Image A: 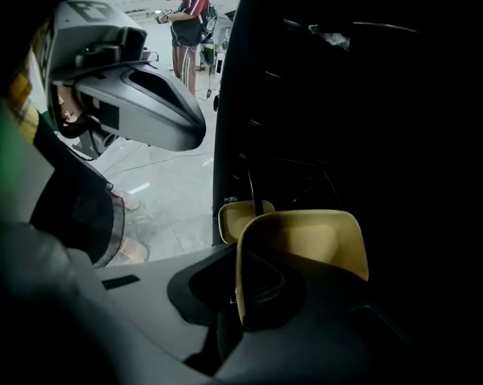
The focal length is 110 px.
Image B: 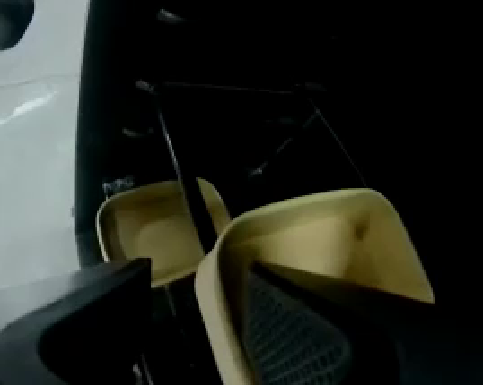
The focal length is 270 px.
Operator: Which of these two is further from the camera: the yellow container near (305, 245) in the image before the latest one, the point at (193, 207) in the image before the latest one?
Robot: point at (193, 207) in the image before the latest one
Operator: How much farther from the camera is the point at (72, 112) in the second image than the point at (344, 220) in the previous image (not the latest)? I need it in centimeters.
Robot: 52.3
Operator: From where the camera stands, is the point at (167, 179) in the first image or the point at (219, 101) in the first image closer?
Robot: point at (219, 101) in the first image
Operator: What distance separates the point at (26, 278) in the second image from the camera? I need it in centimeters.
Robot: 46.1
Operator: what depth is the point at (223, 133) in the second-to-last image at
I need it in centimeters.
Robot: 17.7
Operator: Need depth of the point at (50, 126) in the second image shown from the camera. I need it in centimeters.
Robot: 59.5
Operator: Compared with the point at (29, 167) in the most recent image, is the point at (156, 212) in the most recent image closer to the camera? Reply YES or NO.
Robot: YES
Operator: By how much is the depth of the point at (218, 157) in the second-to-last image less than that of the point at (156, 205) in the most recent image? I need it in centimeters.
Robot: 12.7
